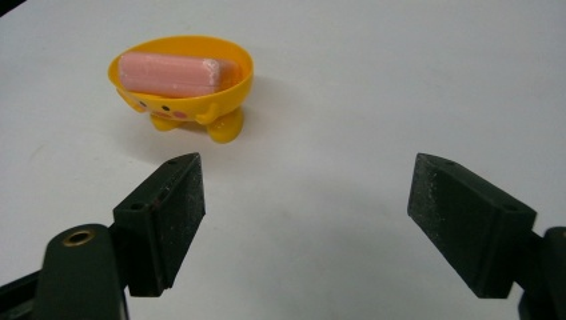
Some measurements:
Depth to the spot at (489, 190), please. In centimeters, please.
7.2

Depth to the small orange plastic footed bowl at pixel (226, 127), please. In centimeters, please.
23.6

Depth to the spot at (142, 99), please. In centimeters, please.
20.6

